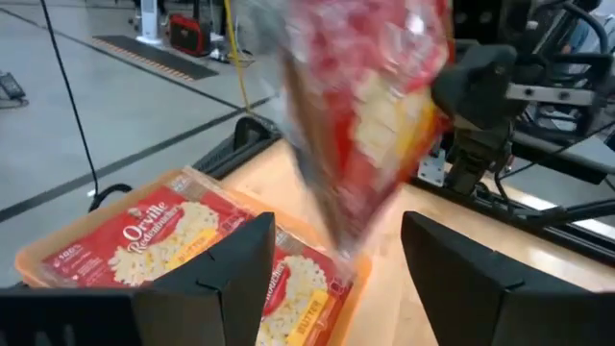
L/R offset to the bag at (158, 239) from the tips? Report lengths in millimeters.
Looks like 145 mm left.
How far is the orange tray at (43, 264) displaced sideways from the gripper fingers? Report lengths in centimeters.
Looks like 20.9 cm left.
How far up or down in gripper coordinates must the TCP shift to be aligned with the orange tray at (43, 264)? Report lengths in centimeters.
Shift 8.5 cm down.
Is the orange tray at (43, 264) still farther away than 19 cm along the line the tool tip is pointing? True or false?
false
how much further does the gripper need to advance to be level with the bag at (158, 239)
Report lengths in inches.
It's 5.6 in.
